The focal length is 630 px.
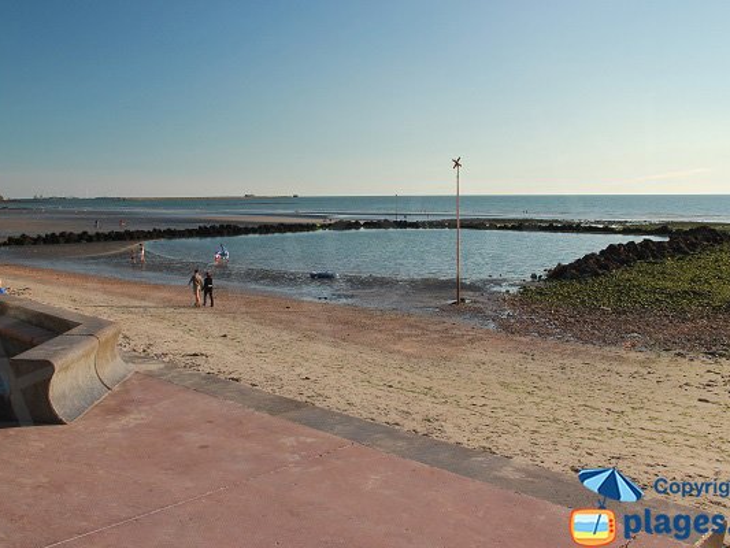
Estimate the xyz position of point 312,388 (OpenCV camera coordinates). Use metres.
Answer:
(-0.87, 1.90, 10.43)

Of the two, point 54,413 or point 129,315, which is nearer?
point 54,413

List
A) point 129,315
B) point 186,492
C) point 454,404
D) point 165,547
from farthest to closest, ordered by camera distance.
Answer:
point 129,315
point 454,404
point 186,492
point 165,547

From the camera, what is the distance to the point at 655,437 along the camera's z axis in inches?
349

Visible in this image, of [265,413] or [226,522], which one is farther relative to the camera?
[265,413]

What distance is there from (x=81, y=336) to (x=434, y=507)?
436 centimetres

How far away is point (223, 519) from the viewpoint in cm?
412

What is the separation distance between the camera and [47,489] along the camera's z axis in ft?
14.9

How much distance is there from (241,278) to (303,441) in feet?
94.7

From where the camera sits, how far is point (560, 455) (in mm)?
7516

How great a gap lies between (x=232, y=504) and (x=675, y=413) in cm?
860

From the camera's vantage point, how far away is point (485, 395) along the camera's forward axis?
1103 centimetres

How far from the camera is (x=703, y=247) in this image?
46.0m

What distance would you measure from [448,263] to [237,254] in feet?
56.9

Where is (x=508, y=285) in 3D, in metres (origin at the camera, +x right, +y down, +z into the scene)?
(7.17, 0.58, 31.45)

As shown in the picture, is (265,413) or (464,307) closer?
(265,413)

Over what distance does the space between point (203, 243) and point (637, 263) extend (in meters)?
40.6

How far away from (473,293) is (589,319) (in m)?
8.04

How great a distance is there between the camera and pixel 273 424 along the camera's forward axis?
5.98 metres

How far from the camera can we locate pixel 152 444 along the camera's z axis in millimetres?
5419

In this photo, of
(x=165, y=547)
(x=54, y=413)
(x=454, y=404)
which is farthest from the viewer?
(x=454, y=404)

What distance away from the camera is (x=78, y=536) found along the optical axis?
12.8 feet

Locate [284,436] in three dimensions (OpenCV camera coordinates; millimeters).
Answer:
(-732, 1468, 5664)
